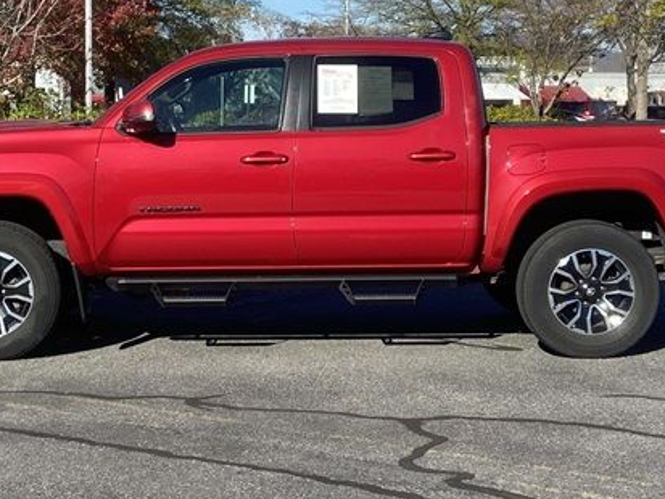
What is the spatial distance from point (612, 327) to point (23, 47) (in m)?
17.4

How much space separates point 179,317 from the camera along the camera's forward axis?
27.0ft

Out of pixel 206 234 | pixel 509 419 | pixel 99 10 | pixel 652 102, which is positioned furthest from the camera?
pixel 652 102

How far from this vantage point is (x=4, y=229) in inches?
267

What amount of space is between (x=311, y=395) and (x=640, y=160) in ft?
8.03

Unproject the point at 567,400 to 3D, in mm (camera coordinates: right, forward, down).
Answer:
(1264, 6005, 808)

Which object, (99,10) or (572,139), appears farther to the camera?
(99,10)

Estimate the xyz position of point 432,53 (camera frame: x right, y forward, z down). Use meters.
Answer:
(0.62, 6.88, -1.22)

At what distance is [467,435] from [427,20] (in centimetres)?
2204

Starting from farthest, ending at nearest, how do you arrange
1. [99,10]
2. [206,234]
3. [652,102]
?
[652,102] > [99,10] > [206,234]

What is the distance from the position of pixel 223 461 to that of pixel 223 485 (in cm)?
30

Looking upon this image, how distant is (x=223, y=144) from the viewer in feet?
21.8

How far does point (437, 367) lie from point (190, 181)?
6.08 ft

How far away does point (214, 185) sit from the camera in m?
6.62

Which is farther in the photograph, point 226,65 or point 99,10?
point 99,10

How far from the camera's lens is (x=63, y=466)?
16.1ft

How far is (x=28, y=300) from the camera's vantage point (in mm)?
6772

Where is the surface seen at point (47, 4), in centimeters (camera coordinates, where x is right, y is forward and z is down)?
(-552, 2131, -476)

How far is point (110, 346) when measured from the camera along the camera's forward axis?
24.0ft

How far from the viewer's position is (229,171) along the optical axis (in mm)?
6613

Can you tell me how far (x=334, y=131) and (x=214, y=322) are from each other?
6.59 feet

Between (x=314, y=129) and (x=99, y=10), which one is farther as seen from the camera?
(x=99, y=10)

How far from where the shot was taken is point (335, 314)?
27.1ft
